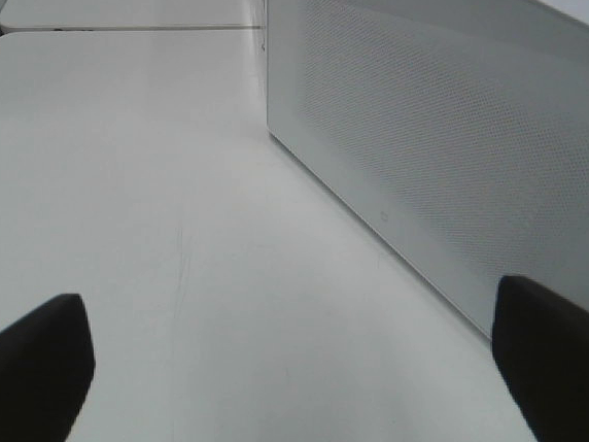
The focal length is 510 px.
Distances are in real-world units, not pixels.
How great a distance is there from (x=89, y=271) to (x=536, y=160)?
351 millimetres

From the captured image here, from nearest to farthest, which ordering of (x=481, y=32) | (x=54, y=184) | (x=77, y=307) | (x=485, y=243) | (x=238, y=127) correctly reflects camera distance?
(x=77, y=307), (x=481, y=32), (x=485, y=243), (x=54, y=184), (x=238, y=127)

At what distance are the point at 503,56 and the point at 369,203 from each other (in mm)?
198

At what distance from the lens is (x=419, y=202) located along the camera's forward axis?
389mm

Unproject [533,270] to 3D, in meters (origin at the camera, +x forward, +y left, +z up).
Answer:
(0.324, -0.151, -0.031)

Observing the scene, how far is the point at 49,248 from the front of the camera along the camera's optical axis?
1.471ft

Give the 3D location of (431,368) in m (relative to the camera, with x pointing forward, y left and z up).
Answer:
(0.381, -0.101, -0.108)

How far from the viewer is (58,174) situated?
50.6 centimetres

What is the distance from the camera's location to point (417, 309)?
412mm

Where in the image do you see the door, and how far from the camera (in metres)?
(431, 127), 0.340 metres

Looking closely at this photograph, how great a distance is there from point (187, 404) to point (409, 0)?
0.305 metres

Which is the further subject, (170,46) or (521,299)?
(170,46)

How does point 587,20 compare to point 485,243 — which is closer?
point 587,20

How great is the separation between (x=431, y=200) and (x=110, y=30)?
0.525 m

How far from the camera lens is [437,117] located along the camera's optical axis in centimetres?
33.2

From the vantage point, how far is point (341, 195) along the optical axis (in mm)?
481

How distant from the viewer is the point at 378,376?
377 mm

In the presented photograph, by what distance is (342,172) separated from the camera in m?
0.462
